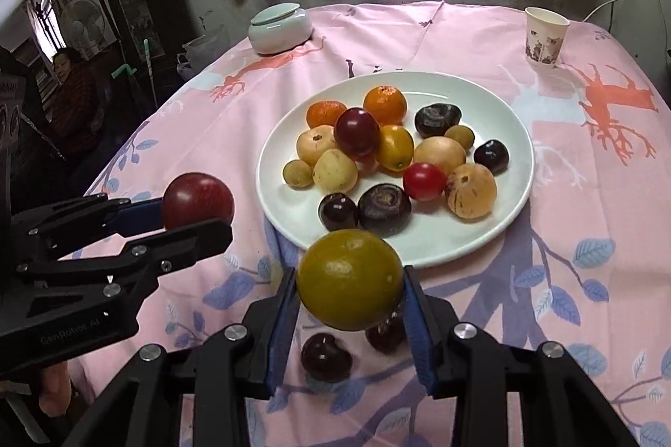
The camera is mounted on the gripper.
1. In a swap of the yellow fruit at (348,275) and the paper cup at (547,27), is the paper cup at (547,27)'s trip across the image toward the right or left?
left
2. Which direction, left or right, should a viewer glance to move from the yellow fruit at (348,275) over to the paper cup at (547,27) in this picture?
right
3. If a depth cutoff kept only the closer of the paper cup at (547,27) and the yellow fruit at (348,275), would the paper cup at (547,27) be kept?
no
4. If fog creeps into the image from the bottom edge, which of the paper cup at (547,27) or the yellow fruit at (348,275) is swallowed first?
the yellow fruit
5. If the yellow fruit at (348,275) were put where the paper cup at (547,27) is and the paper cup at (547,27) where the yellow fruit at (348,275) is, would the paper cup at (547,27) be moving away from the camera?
no
